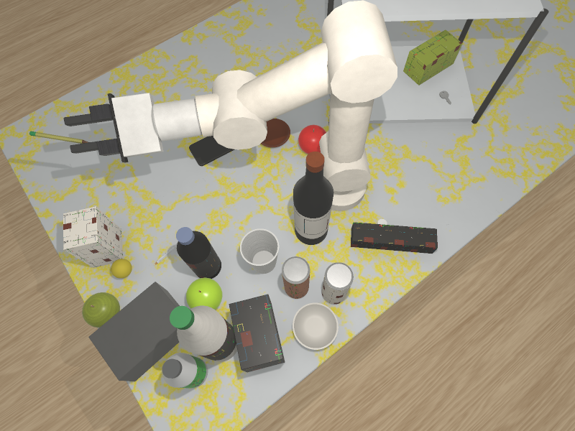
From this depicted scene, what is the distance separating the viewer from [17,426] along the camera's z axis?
4.807ft

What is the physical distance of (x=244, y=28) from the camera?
3.880ft

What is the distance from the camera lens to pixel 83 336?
158.9 centimetres

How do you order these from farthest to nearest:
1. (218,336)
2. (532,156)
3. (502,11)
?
(532,156)
(502,11)
(218,336)

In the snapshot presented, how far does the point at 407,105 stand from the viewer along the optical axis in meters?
1.033

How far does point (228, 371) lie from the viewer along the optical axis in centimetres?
79.6

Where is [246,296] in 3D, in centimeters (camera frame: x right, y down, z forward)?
(-8.9, 17.4, 85.6)

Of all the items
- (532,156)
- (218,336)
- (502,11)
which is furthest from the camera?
(532,156)

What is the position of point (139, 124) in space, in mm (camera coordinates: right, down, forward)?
(-253, -155, 678)

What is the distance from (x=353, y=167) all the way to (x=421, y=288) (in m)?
1.021

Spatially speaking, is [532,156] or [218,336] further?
[532,156]

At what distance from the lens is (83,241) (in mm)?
784

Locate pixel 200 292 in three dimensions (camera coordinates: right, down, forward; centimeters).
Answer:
(-17.2, 15.2, 79.2)

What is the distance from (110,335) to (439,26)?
1171mm

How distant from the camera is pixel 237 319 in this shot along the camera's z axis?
746 millimetres

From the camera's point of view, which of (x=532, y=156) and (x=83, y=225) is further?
(x=532, y=156)

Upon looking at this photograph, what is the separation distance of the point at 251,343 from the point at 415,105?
2.367 ft

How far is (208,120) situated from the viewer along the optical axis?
0.674 meters

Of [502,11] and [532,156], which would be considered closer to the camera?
[502,11]

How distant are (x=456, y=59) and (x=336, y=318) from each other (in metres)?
0.785

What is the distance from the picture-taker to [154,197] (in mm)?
961

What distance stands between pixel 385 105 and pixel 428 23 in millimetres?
344

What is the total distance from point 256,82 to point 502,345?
1431 mm
